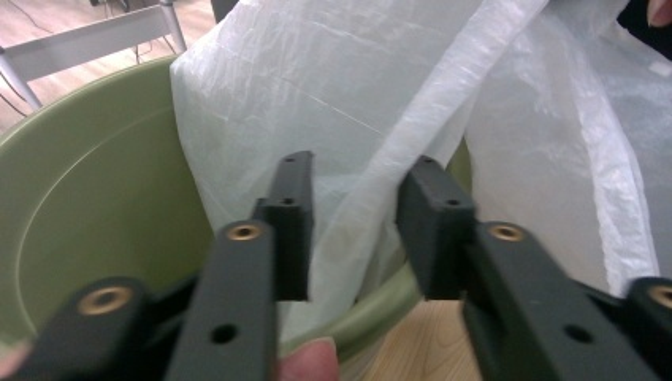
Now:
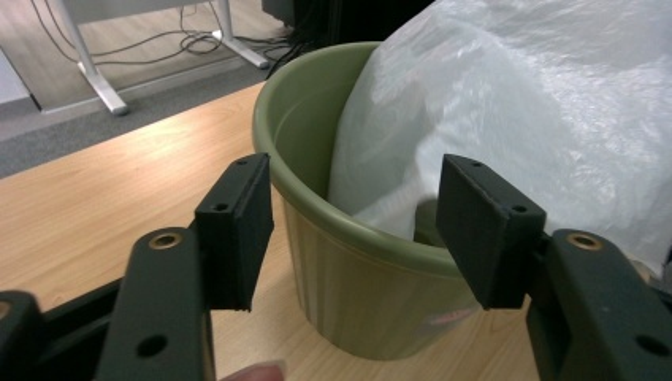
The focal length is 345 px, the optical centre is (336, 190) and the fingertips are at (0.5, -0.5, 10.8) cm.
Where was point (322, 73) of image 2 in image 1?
[127, 102]
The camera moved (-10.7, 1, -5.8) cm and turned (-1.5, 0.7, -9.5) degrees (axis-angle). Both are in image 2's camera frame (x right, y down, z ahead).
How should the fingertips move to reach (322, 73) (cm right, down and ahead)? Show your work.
In image 1: (127, 102)
Lens distortion: small
Without the rotation = (127, 102) rotated by (1.5, -0.7, 9.5) degrees = (138, 57)
Disparity in x = 138 - 322 = -184 px
Pixels from centre = 138 - 336 = -198 px
Depth = (focal length × move right - pixels from centre × move ahead) / disparity = (345 × (-10.7) - (-198) × (-5.8)) / (-184) = (-3691.5 - 1148.4) / (-184) = -4839.9 / (-184) = 26.3 cm
Right of the camera = (x - centre x) × depth / focal length = (322 - 336) × 26.3 / 345 = -1.1 cm
Down from the camera = (y - centre y) × depth / focal length = (73 - 190) × 26.3 / 345 = -8.9 cm
Offset = (right, down, depth) - fingertips = (-1.1, -8.9, 26.3) - (0.5, -0.5, 10.8) = (-1.6, -8.4, 15.5) cm
Between the fingers? no
